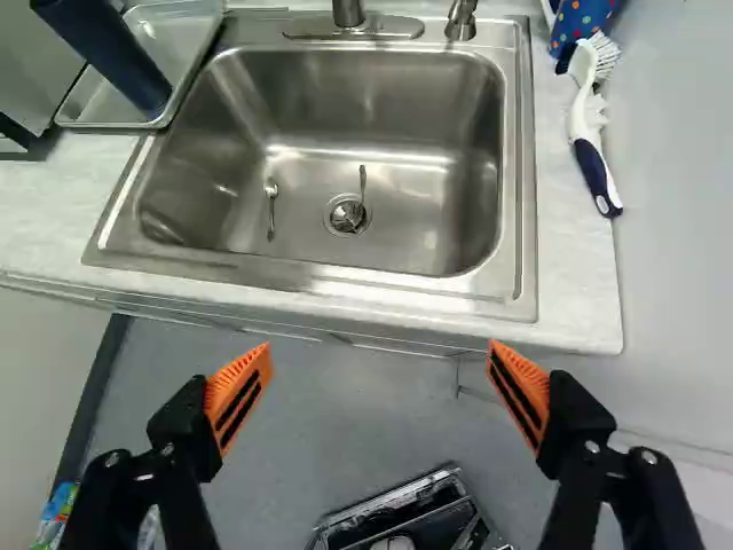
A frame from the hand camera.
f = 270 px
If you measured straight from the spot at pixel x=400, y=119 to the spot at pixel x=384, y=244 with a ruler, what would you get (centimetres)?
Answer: ~26.2 cm
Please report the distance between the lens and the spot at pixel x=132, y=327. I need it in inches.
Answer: ~47.0 in
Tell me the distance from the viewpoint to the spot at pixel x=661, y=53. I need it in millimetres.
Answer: ~293 mm
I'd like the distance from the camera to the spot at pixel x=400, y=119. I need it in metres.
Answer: ~0.570 m
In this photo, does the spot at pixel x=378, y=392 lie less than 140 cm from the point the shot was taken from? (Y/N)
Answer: Y
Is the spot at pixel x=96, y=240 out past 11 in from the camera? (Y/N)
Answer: Y
